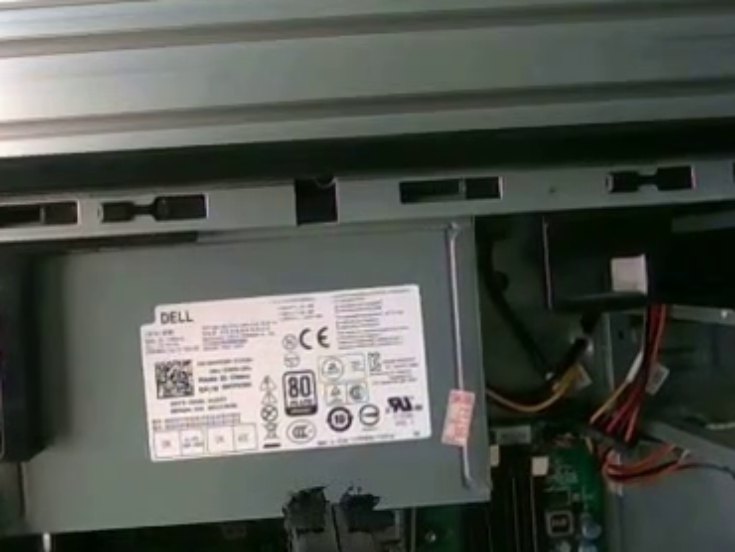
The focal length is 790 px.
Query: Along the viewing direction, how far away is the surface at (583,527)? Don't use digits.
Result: fifteen inches
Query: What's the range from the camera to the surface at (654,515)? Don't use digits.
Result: fifteen inches
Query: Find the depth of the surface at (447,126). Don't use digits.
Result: fifteen inches
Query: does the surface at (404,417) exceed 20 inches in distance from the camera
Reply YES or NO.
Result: NO
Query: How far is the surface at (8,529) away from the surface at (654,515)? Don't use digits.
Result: twelve inches
